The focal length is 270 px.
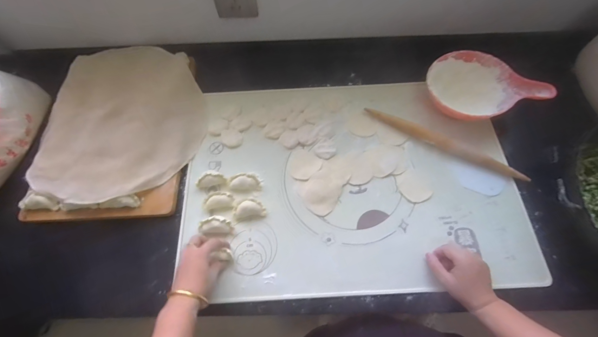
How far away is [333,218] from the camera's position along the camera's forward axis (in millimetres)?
515

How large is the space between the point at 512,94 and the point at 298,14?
501mm

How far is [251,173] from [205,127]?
15.4 cm

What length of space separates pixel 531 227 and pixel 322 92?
1.580 feet

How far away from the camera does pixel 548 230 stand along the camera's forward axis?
0.499 m

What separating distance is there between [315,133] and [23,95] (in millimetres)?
607

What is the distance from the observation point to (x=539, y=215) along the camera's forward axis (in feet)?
1.656

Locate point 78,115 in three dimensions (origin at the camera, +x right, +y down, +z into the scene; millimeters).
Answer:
(-459, -110, 569)

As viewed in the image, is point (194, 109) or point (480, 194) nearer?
point (480, 194)

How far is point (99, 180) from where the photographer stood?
1.688ft

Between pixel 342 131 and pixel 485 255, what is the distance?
1.138 ft

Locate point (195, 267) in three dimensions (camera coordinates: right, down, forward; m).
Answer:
(-0.157, 0.149, 0.416)

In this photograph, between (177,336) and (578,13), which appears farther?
(578,13)

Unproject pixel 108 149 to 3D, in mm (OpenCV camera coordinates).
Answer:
(-374, -37, 537)

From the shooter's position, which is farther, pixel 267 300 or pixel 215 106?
pixel 215 106

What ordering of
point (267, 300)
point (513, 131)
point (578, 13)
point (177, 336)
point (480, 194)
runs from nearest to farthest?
point (177, 336) → point (267, 300) → point (480, 194) → point (578, 13) → point (513, 131)

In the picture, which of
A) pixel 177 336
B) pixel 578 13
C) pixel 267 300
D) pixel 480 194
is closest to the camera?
pixel 177 336

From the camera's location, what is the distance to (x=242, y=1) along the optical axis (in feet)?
1.836

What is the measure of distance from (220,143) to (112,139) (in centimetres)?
20.9

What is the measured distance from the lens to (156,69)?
63.4 centimetres

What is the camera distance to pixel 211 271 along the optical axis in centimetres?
44.0

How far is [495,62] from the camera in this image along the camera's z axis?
569mm

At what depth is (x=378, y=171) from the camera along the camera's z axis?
55.0cm
